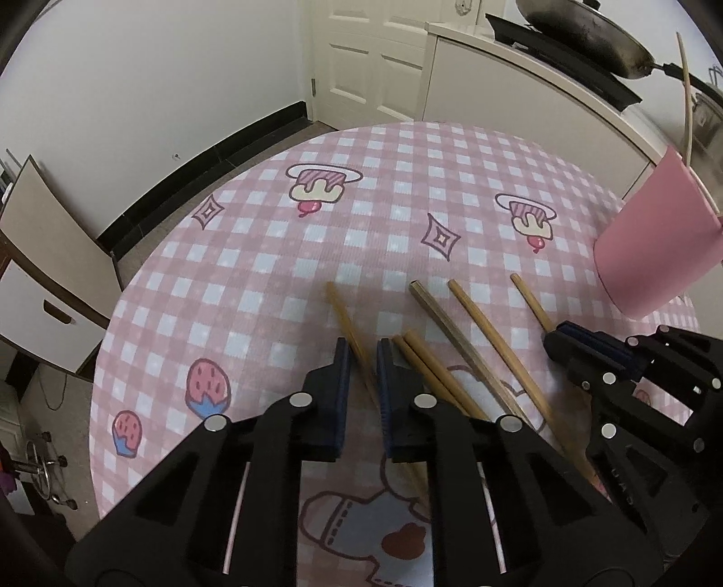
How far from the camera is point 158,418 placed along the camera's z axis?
0.102m

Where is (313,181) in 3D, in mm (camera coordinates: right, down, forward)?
(-34, -67, 183)

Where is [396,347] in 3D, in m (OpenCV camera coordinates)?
(0.016, 0.033, 0.130)

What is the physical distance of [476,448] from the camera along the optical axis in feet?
0.207

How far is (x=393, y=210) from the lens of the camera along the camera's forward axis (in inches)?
6.72

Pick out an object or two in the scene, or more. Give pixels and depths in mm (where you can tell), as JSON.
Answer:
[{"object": "pink cup", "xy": [651, 239]}, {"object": "low cabinet", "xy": [45, 280]}, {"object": "pink checked tablecloth", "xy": [270, 235], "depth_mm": 158}, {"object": "dark wok", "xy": [587, 40]}]

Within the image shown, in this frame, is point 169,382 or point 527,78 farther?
point 527,78

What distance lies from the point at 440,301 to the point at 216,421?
0.116 m

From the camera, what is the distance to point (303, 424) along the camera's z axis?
7.1 centimetres

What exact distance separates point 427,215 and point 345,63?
1283 mm

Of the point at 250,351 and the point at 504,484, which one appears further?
the point at 250,351

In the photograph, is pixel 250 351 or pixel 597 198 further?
pixel 597 198

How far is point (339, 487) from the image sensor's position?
96 millimetres

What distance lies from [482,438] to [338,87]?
58.67 inches

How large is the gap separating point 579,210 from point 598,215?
2.9cm

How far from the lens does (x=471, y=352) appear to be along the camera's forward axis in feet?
0.414

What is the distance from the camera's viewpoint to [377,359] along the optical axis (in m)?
0.115

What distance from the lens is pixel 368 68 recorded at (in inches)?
38.02
